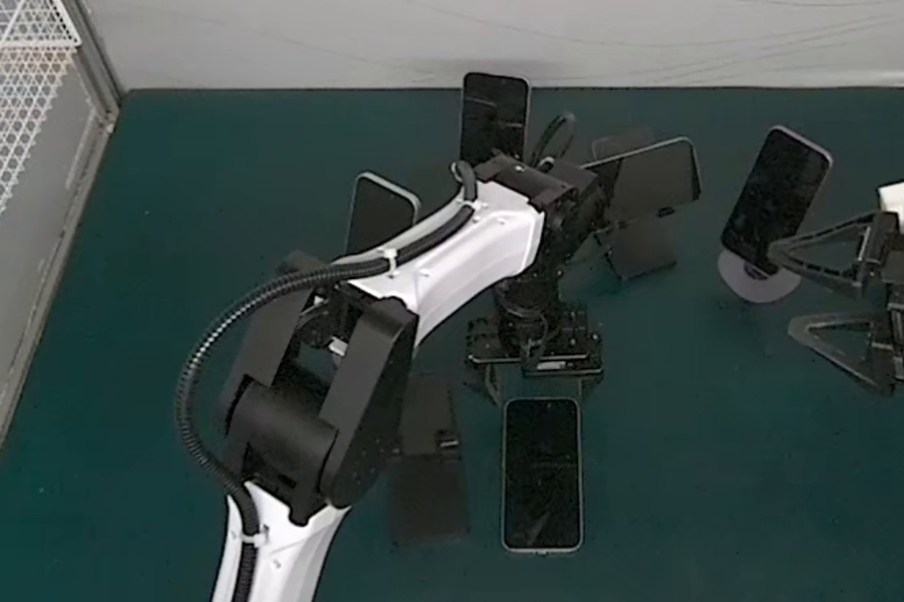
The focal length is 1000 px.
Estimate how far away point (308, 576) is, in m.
0.631
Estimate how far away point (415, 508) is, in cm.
90.0
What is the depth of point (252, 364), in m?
0.584
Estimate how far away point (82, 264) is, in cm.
108.3
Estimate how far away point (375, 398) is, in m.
0.558
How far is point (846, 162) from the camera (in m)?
0.945
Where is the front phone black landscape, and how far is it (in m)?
(548, 488), 0.900 m
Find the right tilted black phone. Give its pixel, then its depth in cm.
(787, 161), 97.6 cm
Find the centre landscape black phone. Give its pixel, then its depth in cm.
(597, 194), 87.1 cm
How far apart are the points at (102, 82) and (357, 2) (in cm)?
34.2
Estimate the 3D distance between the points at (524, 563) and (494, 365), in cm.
17.8
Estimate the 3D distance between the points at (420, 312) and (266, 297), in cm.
9.5
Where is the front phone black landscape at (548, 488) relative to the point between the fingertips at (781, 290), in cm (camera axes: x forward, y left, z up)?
15.4, 17.4, -19.5
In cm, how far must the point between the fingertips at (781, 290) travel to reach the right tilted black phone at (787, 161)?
25.9
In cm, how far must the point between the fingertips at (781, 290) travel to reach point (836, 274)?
8.7
